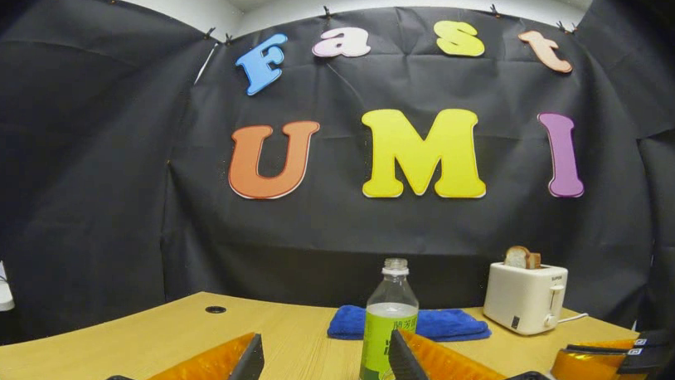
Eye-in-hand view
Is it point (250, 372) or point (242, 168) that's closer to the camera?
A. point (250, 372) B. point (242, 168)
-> A. point (250, 372)
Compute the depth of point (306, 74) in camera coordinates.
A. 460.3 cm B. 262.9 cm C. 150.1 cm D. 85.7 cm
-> D. 85.7 cm
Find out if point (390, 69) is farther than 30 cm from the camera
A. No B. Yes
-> B. Yes
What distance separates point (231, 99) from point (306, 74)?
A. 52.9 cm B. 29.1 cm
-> B. 29.1 cm
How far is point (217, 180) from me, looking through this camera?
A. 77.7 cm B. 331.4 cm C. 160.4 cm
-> A. 77.7 cm
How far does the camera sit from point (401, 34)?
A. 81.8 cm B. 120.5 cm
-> A. 81.8 cm
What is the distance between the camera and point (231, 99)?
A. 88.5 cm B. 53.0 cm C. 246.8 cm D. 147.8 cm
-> A. 88.5 cm
